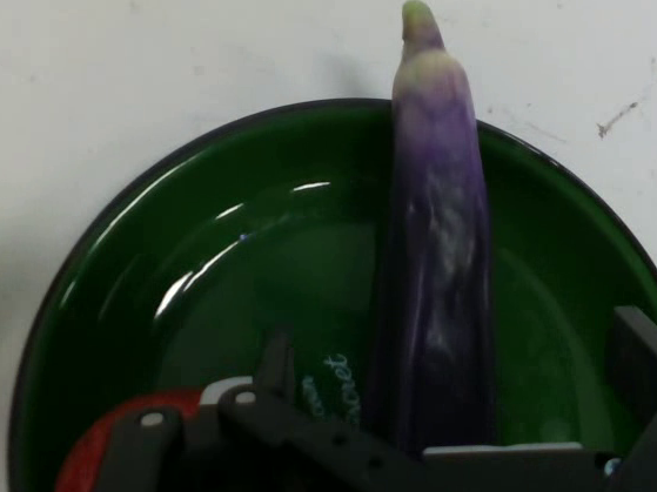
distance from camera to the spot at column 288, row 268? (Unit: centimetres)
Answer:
26.0 cm
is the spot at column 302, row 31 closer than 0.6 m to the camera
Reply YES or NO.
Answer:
YES
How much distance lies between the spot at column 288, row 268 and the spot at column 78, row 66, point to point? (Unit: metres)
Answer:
0.120 m
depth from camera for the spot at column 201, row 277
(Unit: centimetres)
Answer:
25.8 cm
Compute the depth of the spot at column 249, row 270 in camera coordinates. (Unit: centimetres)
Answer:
25.9 cm
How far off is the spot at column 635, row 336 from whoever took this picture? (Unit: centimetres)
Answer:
16.4 cm
